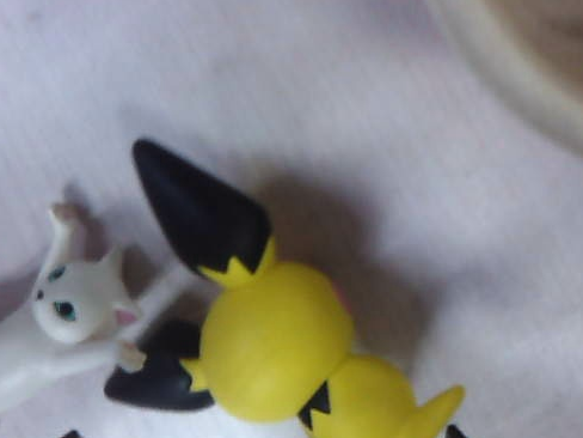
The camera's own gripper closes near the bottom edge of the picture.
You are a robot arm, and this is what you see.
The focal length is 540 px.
| the white animal doll approach-axis distance ahead of gripper | 2.1 cm |
| the white animal doll lateral offset relative to the gripper | left: 4.6 cm |
